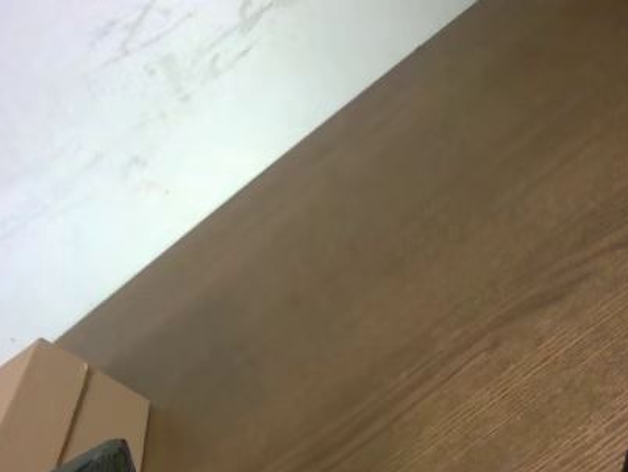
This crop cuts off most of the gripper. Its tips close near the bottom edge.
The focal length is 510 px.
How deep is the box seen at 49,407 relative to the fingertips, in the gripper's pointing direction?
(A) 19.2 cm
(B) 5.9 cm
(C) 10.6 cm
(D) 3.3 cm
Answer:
(A) 19.2 cm
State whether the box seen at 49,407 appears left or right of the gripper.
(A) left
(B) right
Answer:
(A) left
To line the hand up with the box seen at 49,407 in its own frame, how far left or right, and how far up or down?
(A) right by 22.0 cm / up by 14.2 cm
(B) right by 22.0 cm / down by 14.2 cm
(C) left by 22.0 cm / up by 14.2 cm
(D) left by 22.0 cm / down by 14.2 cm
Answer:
(D) left by 22.0 cm / down by 14.2 cm
